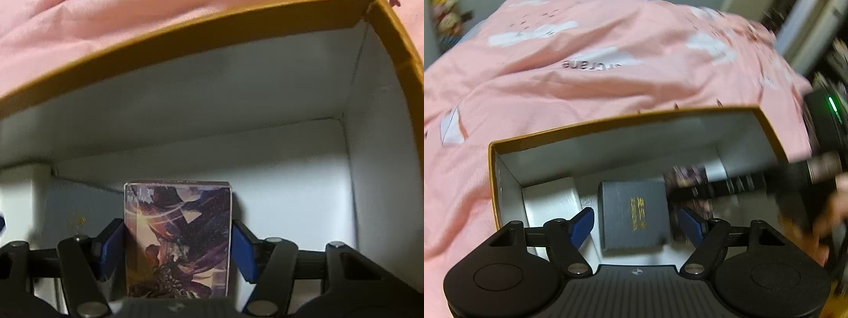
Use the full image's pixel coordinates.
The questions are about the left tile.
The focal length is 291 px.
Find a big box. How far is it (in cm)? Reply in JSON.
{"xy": [407, 59], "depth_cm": 5.6}
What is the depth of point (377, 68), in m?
0.077
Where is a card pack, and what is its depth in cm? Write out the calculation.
Location: (177, 239)
Edge pixels: (126, 239), (231, 239)
Apparent size = 231 − 126 = 105 px
Real size ≈ 4.7 cm
Distance from the camera = focal length × real size / apparent size = 291 × 4.7 / 105 = 13.0 cm
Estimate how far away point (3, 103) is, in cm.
11.8
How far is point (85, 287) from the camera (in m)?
0.065
